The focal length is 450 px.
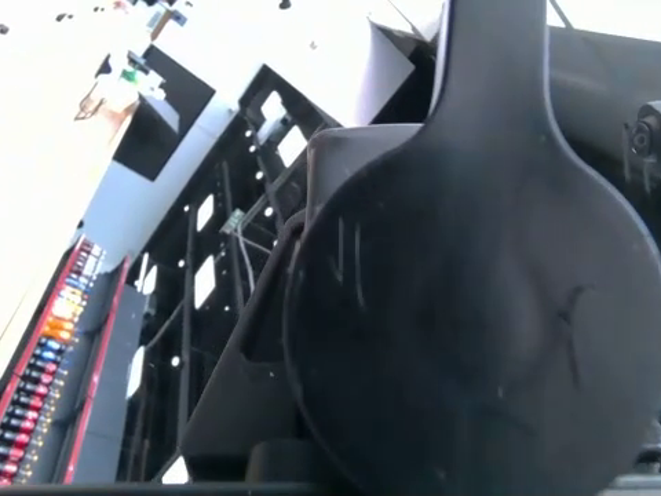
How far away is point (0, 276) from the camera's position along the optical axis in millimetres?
911

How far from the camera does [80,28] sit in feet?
3.368

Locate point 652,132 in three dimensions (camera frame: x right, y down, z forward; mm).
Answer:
(157, -56, 211)

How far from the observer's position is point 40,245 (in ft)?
3.342

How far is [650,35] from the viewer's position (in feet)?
7.253

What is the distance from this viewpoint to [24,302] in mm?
789

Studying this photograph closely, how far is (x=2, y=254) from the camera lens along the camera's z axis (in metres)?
0.959

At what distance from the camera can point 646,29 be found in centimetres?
220.7

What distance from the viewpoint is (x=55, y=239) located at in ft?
3.251

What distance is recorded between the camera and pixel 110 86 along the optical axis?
1.482 meters
